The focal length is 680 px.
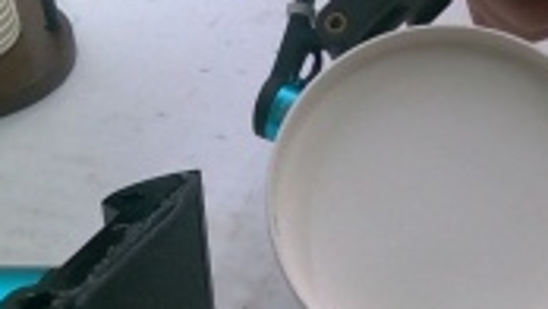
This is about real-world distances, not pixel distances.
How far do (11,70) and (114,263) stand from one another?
0.952 ft

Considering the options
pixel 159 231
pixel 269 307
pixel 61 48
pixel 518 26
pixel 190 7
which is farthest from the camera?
pixel 190 7

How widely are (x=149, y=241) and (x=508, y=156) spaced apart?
62 mm

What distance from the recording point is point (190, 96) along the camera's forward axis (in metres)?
0.361

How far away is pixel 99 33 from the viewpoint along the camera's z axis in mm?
404

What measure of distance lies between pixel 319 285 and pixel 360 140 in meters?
0.026

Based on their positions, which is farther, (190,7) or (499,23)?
(190,7)

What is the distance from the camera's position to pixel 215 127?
341mm

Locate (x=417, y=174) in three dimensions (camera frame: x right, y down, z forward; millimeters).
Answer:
(25, 3, 116)

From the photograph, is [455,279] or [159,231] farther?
[455,279]

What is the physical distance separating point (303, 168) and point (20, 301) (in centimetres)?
5.6

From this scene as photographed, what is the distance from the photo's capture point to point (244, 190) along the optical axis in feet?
1.003

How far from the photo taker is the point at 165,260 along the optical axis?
9.3 centimetres

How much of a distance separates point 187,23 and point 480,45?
12.42 inches

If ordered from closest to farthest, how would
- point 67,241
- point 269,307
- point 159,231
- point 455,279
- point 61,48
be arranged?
point 159,231 < point 455,279 < point 269,307 < point 67,241 < point 61,48

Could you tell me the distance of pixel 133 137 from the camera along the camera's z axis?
335mm

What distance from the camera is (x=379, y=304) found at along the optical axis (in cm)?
11.2

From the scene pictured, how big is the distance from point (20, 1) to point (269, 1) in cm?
13.8

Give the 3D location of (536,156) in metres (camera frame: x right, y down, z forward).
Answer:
(0.046, 0.000, 0.113)

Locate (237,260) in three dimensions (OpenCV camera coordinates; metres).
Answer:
(-0.013, 0.042, 0.274)

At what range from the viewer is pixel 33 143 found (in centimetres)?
32.9

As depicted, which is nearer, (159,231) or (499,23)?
(159,231)

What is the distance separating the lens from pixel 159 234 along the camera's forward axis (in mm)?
91
